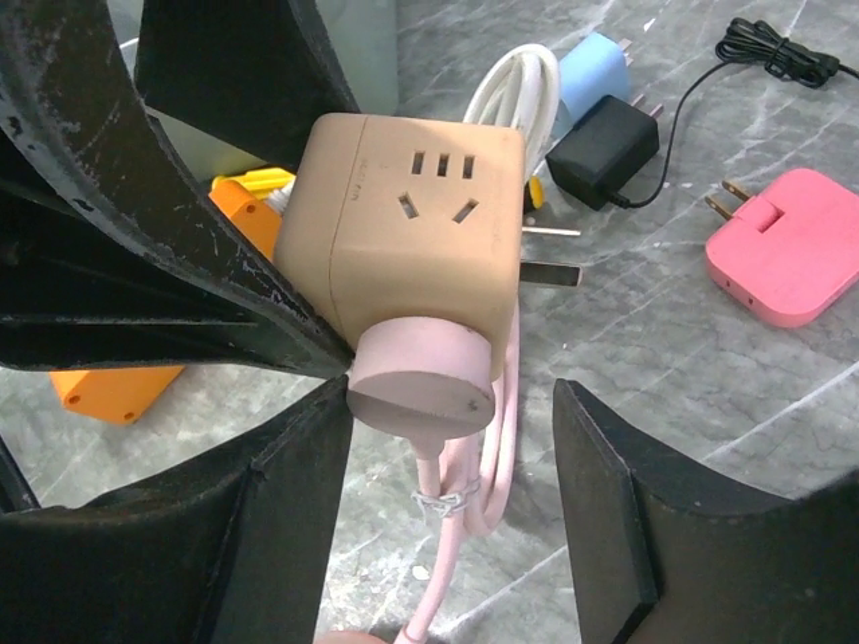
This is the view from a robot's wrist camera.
With a gradient filter shading the upper part of the frame, which of the pink adapter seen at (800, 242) or the plug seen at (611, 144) receives heavier shading?
A: the plug
B: the pink adapter
A
Would you be wrong to say the pink adapter is in neither the centre nor the right of the picture?
A: yes
B: no
A
If the plug is tapped gently on its right side as the camera sees it, so it shifts a bit, are the pink adapter and the plug closer together or further apart afterwards?
A: closer together
B: further apart
B
Which direction, left or right, do you sweep the plug to get it farther from the gripper, as the camera sees it?
A: left
B: right
B
